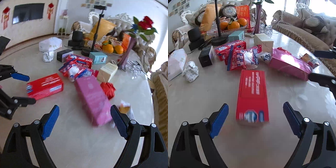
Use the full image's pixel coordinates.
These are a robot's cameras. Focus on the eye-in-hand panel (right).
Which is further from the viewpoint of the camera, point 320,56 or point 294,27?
point 294,27

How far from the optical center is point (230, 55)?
0.647ft

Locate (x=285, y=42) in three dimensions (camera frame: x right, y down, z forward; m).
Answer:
(0.179, -0.229, 0.363)

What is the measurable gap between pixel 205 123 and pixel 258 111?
74 mm

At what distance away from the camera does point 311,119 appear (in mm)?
124

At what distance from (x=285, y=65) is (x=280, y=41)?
270 millimetres

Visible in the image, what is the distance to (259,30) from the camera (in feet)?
1.238

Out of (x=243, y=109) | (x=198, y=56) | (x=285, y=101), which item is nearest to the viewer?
(x=243, y=109)

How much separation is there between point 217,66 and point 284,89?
8.13 inches

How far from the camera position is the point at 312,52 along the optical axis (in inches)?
23.58

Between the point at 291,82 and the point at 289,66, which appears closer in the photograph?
the point at 289,66

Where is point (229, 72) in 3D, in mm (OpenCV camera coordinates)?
(-61, -32, 211)

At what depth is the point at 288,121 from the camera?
0.282 feet

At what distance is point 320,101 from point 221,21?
2.755 feet

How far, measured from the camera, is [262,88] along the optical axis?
0.134m

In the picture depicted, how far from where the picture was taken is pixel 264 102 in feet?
0.388

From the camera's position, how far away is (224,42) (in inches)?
13.46
